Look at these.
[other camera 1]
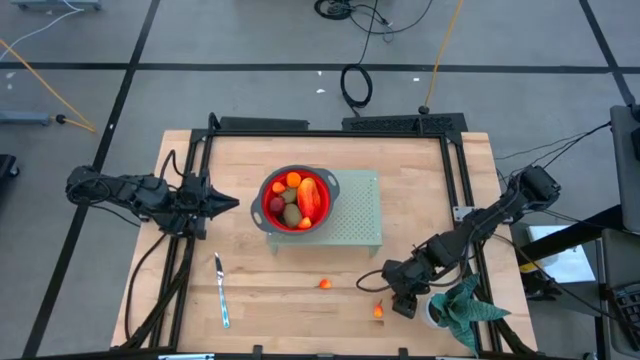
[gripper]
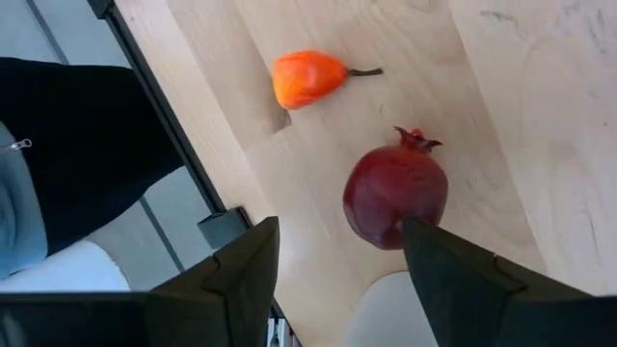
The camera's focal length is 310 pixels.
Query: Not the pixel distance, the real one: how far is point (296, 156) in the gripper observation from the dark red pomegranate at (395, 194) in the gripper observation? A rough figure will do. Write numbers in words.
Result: Eight centimetres.
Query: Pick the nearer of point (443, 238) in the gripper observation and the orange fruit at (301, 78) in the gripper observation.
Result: Point (443, 238) in the gripper observation.
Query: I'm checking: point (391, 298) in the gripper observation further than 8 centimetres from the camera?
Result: Yes.
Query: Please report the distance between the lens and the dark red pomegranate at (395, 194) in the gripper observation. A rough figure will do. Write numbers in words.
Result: Twelve centimetres.
